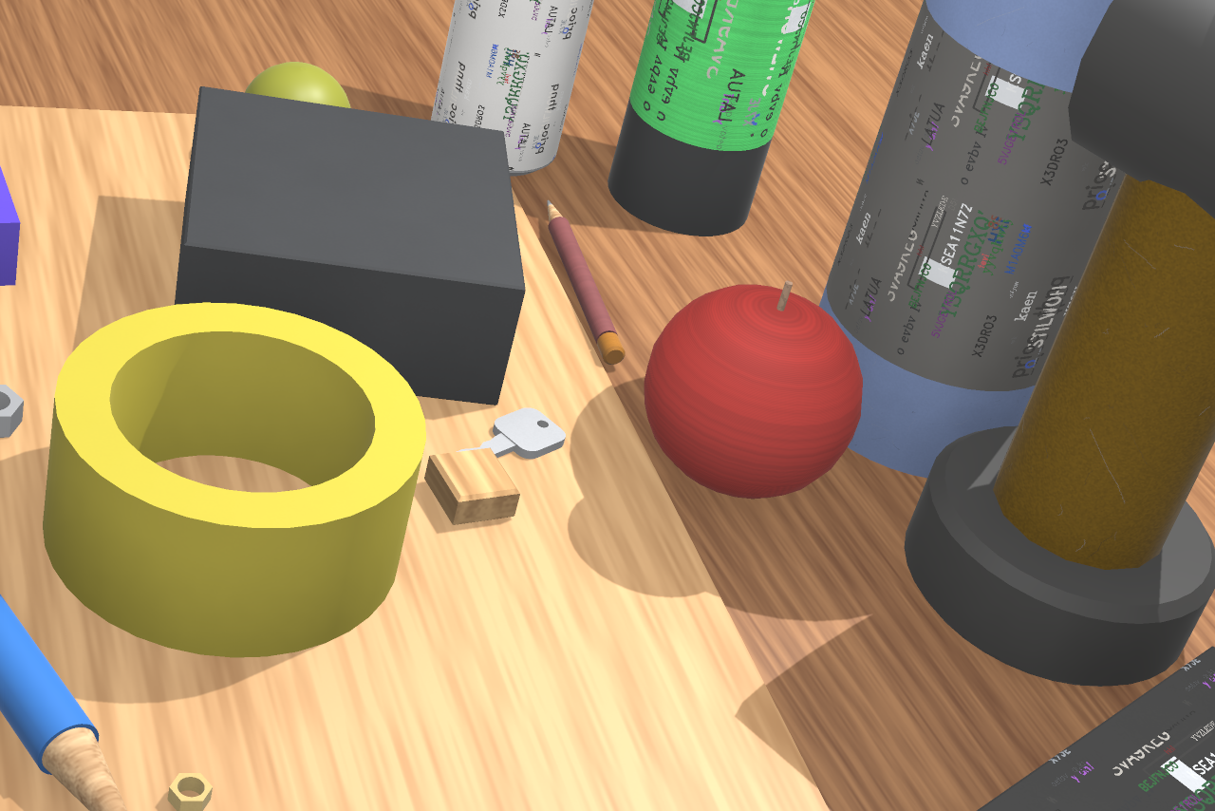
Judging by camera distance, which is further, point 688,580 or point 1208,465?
point 1208,465

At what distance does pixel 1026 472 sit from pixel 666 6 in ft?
0.818

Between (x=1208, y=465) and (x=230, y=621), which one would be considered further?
(x=1208, y=465)

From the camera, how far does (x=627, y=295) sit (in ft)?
2.604

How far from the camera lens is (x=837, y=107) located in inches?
38.08

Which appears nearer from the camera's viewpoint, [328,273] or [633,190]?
[328,273]

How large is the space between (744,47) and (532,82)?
8.5 cm

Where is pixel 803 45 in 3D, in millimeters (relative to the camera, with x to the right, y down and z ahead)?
(95, -175, 1015)

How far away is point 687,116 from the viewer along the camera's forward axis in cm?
81.1

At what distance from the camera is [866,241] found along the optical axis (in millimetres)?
717

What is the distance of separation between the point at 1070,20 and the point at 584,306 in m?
0.213

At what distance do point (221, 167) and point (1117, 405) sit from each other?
0.304m

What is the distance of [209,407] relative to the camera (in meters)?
0.646

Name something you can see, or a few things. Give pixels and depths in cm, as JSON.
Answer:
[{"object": "block", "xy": [472, 486], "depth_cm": 65.5}]

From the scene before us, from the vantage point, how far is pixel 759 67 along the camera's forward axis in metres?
0.800

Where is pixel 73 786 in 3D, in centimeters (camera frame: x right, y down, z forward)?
(-13.4, 9.6, 52.5)

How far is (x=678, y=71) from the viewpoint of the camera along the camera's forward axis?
2.640ft

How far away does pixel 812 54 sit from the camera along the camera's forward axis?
3.307 ft
